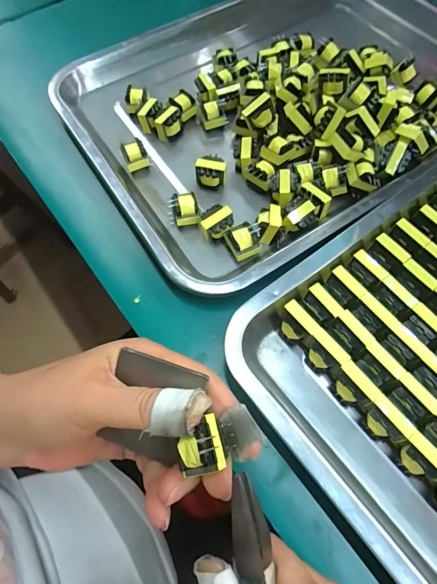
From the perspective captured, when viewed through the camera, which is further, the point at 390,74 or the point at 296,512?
the point at 390,74

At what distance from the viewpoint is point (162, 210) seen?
0.29 metres

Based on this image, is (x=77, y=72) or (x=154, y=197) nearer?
(x=154, y=197)

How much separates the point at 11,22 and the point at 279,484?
54.4 cm

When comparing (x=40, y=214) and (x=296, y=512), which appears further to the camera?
(x=40, y=214)

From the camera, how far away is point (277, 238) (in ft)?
0.87

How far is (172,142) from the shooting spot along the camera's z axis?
333 millimetres

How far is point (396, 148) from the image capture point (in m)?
0.28

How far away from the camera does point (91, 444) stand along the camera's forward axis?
0.19 meters

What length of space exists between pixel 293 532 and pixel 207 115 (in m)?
0.31

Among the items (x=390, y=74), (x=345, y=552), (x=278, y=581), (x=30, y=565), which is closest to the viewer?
(x=278, y=581)

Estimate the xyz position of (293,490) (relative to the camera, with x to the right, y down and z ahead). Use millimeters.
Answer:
(42, 110, 201)

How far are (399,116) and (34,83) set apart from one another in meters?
0.37

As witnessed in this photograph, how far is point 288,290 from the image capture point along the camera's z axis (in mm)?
235

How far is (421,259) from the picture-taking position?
242 millimetres

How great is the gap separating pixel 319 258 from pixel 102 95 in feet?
0.92

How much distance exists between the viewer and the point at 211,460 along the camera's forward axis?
157mm

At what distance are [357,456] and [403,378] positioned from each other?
0.05 meters

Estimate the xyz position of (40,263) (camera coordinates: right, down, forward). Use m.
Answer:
(-0.626, -0.099, 1.277)

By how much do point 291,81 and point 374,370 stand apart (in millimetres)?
236

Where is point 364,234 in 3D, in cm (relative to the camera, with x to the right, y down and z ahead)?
(10.1, -3.9, 25.0)

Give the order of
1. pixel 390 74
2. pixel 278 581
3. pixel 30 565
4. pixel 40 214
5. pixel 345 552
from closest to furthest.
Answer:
pixel 278 581
pixel 345 552
pixel 30 565
pixel 390 74
pixel 40 214

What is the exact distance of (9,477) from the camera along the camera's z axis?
0.28m
